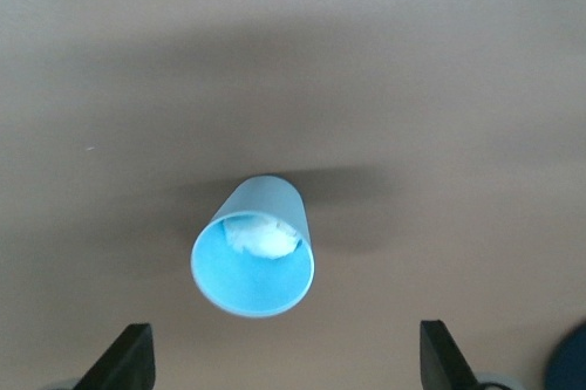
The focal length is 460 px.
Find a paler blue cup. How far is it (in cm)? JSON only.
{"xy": [249, 284], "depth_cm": 33.3}
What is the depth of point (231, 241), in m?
0.35
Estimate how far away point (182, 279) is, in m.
0.39
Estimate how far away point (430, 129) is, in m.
0.34
